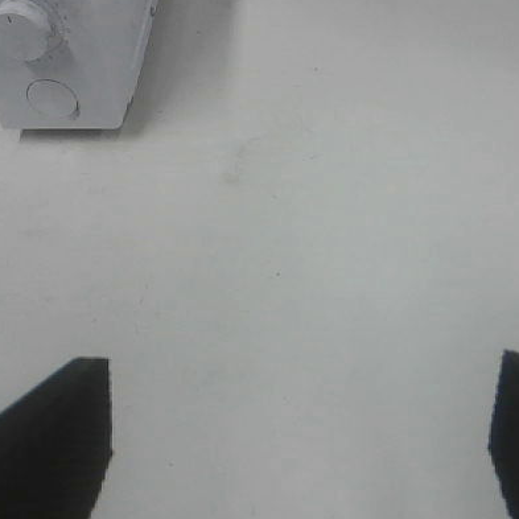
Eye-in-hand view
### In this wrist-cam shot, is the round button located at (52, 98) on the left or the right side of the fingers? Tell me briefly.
Confirmed: left.

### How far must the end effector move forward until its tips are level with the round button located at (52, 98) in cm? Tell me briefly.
39.4 cm from the fingertips.

